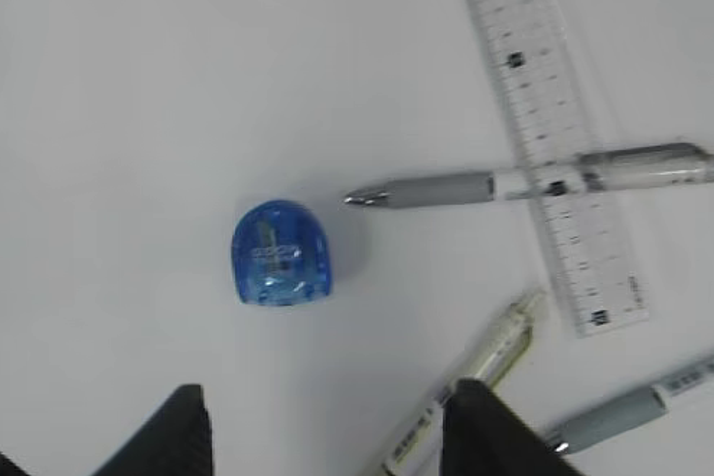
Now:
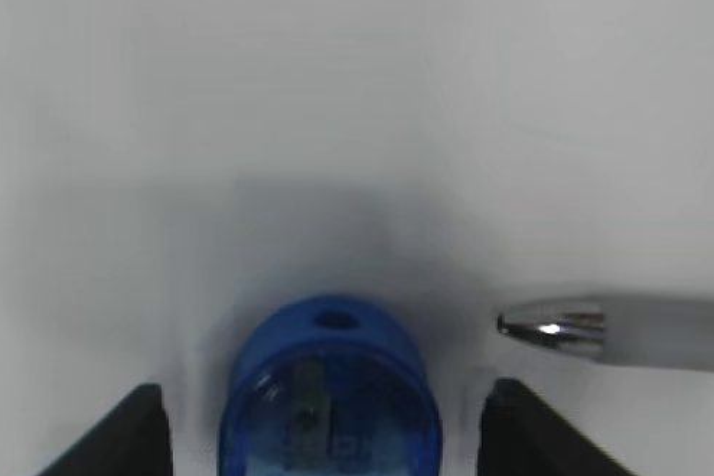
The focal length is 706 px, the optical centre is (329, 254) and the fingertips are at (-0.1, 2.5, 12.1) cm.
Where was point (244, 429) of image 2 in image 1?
[243, 254]
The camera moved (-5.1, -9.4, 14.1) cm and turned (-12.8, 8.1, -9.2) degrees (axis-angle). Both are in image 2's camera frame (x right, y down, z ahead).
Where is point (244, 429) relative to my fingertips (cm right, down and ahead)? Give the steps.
Match in image 1: (243, 254)
Lens distortion: small
With the camera's turn undone = (243, 254) rotated by (12.8, -8.1, 9.2) degrees = (150, 69)
Shift in y = 69 - 429 = -360 px
Pixels from centre = 69 - 254 = -185 px
Depth = (focal length * move down - pixels from centre * move ahead) / shift = (706 * (-9.4) - (-185) * 14.1) / (-360) = (-6636.4 - (-2608.5)) / (-360) = -4027.9 / (-360) = 11.2 cm
Right of the camera = (x - centre x) * depth / focal length = (244 - 329) * 11.2 / 706 = -1.3 cm
Down from the camera = (y - centre y) * depth / focal length = (429 - 254) * 11.2 / 706 = 2.8 cm
From the fingertips = (right, down, depth) - fingertips = (-1.3, 2.8, 11.2) - (-0.1, 2.5, 12.1) = (-1.2, 0.3, -0.9) cm
Between the fingers? yes
